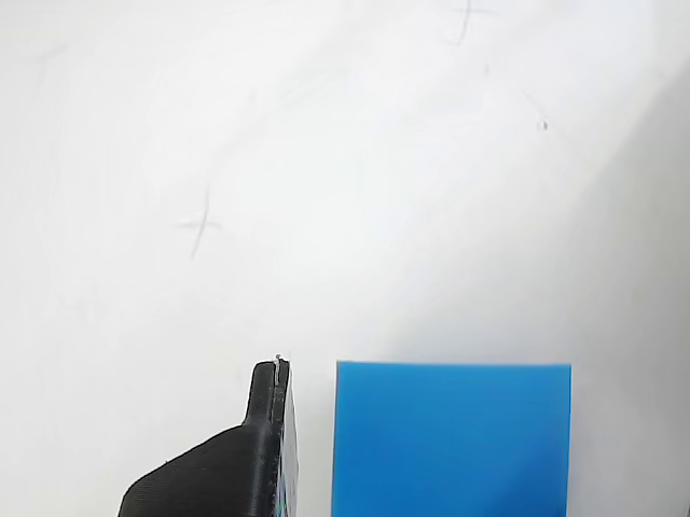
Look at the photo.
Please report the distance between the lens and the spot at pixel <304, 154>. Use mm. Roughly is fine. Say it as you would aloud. two hundred four millimetres
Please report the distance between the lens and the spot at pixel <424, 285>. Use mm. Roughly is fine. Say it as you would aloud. one hundred ninety-two millimetres
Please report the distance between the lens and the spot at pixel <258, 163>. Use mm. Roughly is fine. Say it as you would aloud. two hundred five millimetres
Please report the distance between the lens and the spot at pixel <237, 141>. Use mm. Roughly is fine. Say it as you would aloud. two hundred six millimetres
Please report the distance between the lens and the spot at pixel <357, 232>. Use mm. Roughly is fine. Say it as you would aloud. one hundred ninety-six millimetres
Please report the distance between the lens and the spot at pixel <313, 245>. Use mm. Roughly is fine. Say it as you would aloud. one hundred ninety-eight millimetres
